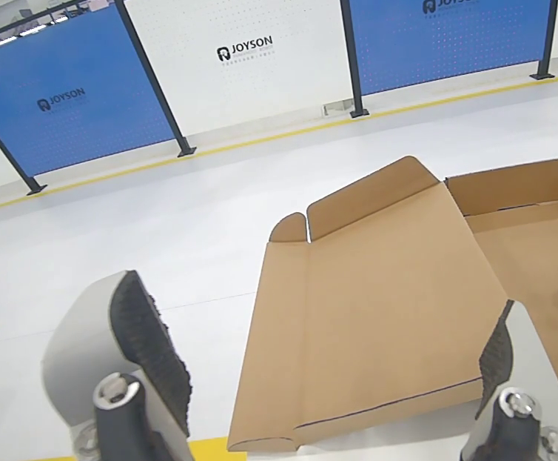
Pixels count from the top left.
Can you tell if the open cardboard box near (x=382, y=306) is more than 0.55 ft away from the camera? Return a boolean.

true

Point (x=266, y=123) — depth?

around 9.7 ft

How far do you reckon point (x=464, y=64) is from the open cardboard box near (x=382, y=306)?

around 9.5 ft

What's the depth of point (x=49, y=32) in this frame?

around 9.0 ft

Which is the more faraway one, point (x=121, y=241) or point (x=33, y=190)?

point (x=33, y=190)

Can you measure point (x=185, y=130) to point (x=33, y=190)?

around 4.9 ft

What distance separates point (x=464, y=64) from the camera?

around 8.6 ft

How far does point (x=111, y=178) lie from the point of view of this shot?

around 9.6 ft

